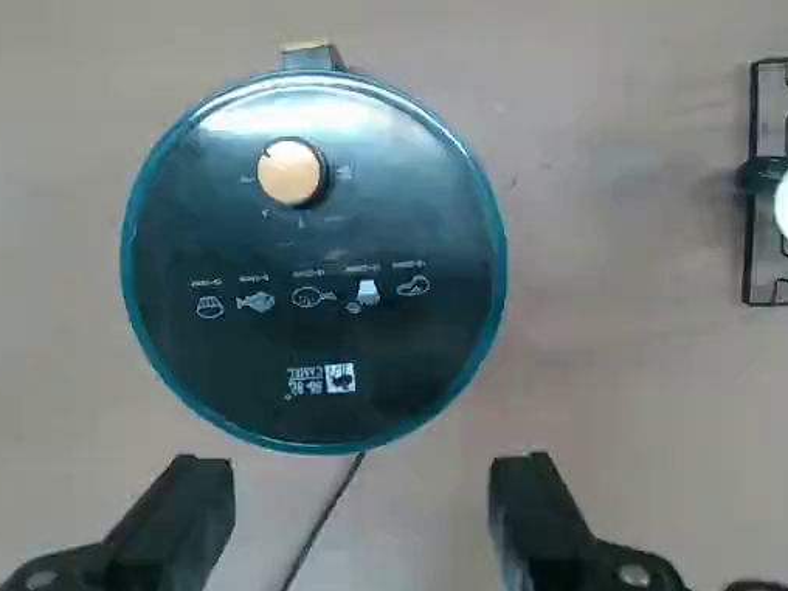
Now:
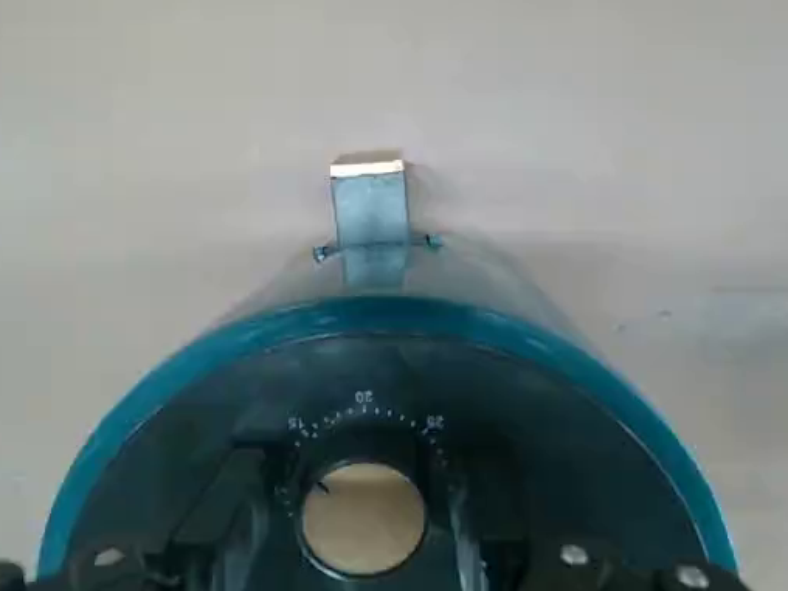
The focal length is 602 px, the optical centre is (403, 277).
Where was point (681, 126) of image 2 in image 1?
[548, 24]
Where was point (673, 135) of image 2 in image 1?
[543, 31]
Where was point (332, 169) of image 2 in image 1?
[282, 47]
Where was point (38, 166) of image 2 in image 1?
[75, 87]
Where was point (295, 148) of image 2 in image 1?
[265, 59]
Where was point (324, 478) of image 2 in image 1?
[268, 150]
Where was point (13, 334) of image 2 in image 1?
[64, 216]
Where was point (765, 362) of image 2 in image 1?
[625, 199]
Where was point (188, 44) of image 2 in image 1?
out of view
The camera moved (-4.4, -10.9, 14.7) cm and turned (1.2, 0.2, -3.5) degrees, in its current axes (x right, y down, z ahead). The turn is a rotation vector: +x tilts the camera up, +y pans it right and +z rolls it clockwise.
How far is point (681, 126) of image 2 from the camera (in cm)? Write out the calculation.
In image 1: (548, 24)
Lens distortion: small
Without the rotation = (548, 24) rotated by (-1.2, -0.2, 3.5) degrees = (559, 48)
Shift in x = 559 - 681 = -122 px
Pixels from centre = 559 - 403 = 156 px
Depth = (focal length * move right - pixels from centre * move ahead) / shift = (602 * (-4.4) - 156 * 14.7) / (-122) = (-2648.8 - 2293.2) / (-122) = -4942 / (-122) = 40.5 cm
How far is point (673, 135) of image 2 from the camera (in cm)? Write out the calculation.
In image 1: (543, 31)
Lens distortion: small
Without the rotation = (543, 31) rotated by (-1.2, -0.2, 3.5) degrees = (554, 55)
Shift in x = 554 - 673 = -119 px
Pixels from centre = 554 - 403 = 151 px
Depth = (focal length * move right - pixels from centre * move ahead) / shift = (602 * (-4.4) - 151 * 14.7) / (-119) = (-2648.8 - 2219.7) / (-119) = -4868.5 / (-119) = 40.9 cm
